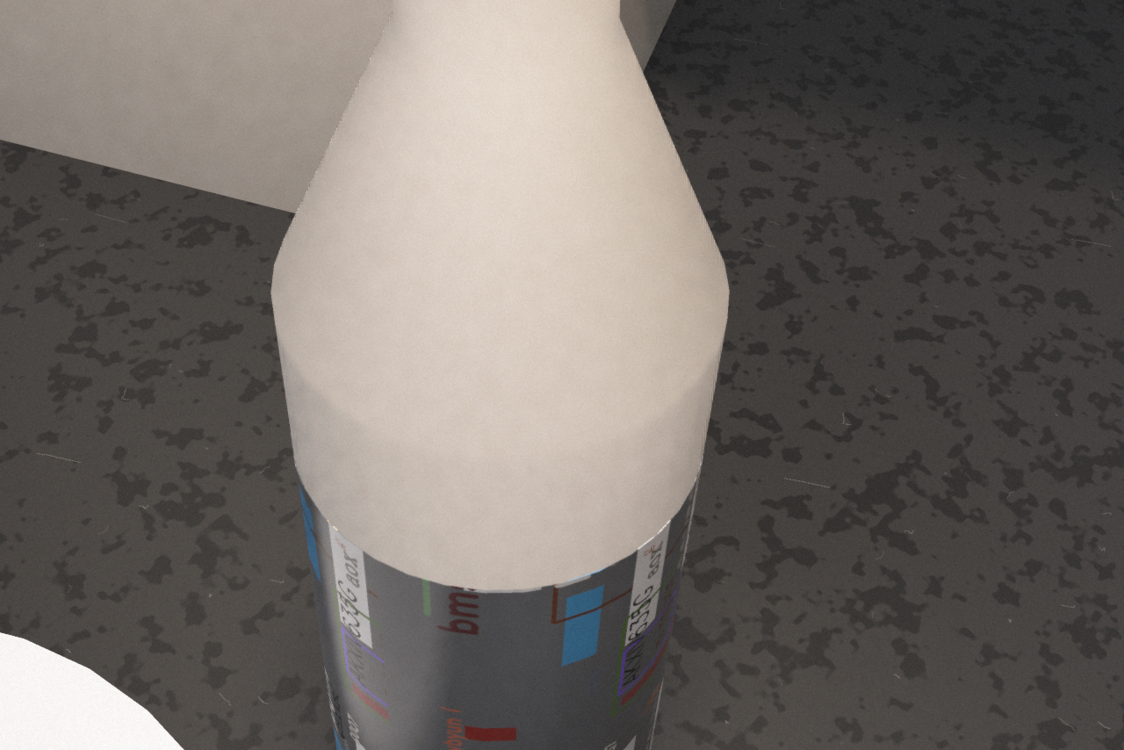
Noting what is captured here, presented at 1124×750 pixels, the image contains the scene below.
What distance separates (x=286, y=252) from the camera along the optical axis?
0.790ft

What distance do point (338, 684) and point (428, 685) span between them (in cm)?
3.7

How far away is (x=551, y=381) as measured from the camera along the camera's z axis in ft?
0.722

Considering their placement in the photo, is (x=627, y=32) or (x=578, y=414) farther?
(x=627, y=32)

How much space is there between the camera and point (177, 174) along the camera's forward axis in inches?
21.11

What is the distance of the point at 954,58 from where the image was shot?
0.611 metres

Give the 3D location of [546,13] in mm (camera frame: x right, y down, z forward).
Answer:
(-2, -47, 194)

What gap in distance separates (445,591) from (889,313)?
0.971 ft

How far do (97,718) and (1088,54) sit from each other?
466mm

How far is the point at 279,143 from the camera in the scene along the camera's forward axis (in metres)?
0.510

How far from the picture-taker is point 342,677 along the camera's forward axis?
0.301 metres

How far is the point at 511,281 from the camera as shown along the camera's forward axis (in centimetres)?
21.2

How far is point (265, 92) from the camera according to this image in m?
0.495

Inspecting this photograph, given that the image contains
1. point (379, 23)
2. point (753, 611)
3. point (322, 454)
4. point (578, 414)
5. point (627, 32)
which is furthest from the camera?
point (627, 32)

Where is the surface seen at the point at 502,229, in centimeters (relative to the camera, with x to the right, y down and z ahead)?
(-0.8, -2.0, 20.9)

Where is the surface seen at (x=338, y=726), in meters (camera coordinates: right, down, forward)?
(-0.049, 0.077, 0.326)

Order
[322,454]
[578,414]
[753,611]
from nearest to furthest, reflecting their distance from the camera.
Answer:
[578,414]
[322,454]
[753,611]

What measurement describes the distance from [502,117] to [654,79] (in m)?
0.402

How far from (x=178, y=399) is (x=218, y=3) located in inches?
4.96

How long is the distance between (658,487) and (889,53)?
1.348 feet

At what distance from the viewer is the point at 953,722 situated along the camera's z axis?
40.7 centimetres

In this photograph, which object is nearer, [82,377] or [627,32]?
[82,377]

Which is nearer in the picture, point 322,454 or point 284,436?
point 322,454
